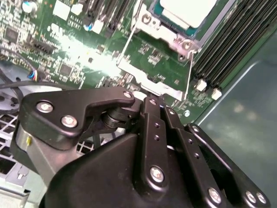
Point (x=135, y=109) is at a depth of 11.4 centimetres.
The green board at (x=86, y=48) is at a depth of 17.3 centimetres.
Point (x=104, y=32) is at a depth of 15.1 centimetres.
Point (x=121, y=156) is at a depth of 7.2 centimetres.
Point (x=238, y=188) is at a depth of 8.1 centimetres.
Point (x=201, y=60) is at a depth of 17.6 centimetres.
